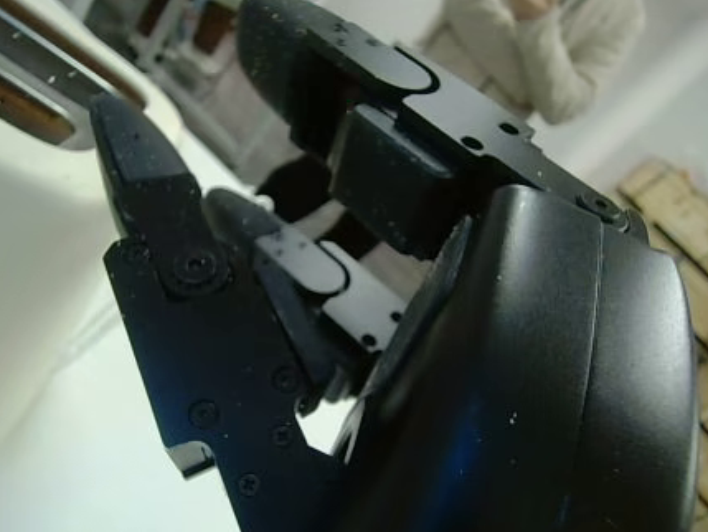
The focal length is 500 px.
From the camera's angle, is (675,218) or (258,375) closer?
(258,375)

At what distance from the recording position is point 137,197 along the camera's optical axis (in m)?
0.089

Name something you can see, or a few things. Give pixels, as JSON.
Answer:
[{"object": "torso", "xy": [583, 0]}]

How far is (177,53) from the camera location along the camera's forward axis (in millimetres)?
2873

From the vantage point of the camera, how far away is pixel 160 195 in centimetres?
9.0

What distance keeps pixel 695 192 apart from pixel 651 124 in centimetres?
46.6

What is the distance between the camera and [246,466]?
0.068 metres

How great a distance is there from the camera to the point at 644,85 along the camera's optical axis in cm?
270.0

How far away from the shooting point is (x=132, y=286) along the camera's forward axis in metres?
0.080

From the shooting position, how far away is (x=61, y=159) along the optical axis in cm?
14.2

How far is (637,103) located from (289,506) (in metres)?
3.181

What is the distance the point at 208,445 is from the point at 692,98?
3.185 metres

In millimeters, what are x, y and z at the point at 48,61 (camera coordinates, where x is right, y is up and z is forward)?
(-117, 78, 194)

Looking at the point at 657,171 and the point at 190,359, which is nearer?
the point at 190,359

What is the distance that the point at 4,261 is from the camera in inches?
5.76

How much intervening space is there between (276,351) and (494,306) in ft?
0.114

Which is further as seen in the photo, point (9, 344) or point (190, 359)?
point (9, 344)

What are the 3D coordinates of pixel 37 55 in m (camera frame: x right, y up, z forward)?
(-0.120, 0.080, 0.193)
